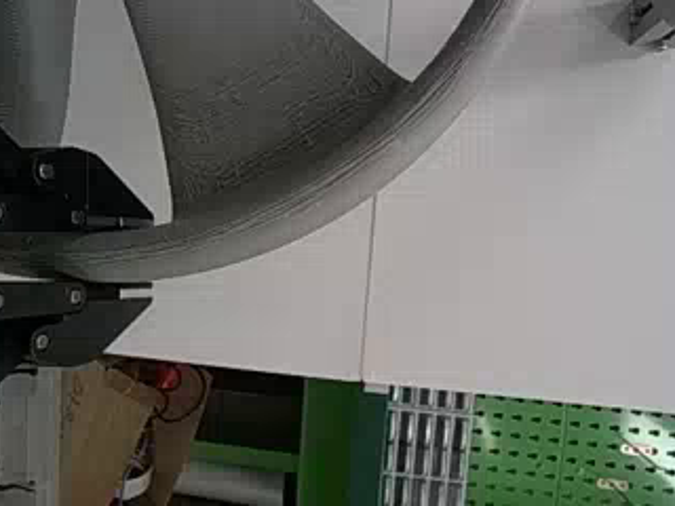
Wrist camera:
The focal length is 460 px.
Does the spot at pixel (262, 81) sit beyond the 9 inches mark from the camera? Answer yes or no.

no

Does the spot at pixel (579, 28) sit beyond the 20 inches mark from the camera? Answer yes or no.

no

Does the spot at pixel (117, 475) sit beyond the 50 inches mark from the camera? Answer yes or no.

no

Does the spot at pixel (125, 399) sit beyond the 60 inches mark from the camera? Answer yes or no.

no

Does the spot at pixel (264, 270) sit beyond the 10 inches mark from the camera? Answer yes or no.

yes

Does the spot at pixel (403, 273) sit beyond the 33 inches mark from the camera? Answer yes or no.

no

